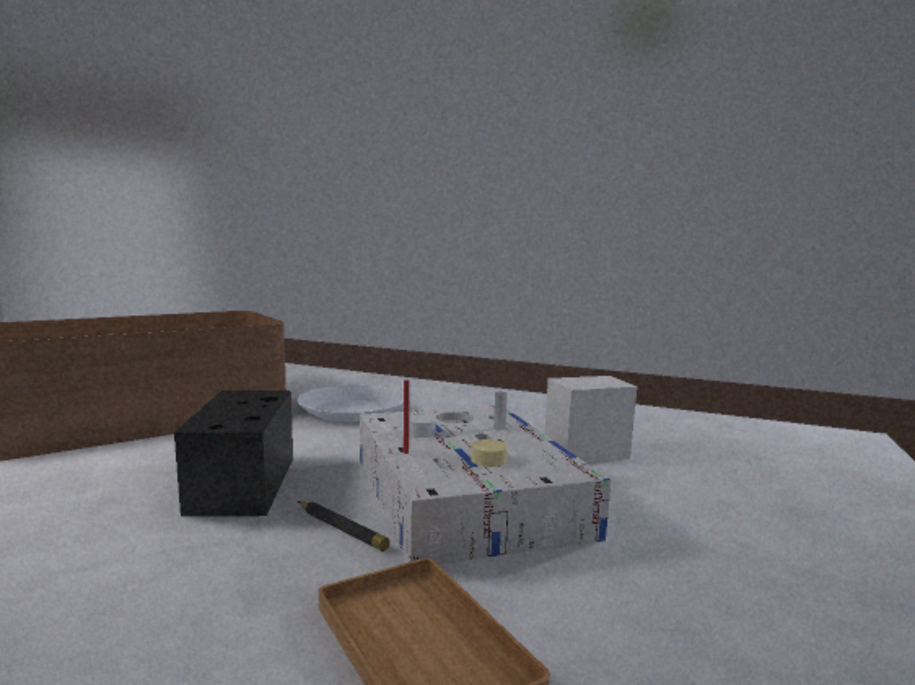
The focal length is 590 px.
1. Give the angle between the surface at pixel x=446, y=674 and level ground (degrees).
0°
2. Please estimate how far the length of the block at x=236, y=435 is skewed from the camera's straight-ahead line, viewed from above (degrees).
6°
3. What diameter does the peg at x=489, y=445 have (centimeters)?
2.8 centimetres
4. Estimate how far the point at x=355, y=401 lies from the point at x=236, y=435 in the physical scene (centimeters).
34.4 centimetres
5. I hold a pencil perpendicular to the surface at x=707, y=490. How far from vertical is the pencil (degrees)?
0°
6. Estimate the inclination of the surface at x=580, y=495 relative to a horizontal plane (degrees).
90°
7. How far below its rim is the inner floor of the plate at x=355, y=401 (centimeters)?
1.6 centimetres
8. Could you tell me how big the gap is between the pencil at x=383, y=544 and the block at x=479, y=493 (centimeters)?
0.8 centimetres
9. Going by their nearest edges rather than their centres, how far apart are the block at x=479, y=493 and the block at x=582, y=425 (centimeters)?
4.7 centimetres
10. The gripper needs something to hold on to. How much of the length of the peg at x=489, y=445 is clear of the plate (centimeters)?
1.2 centimetres
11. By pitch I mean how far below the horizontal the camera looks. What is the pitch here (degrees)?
10°
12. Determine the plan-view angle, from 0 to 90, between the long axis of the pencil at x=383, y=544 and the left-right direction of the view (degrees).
39°
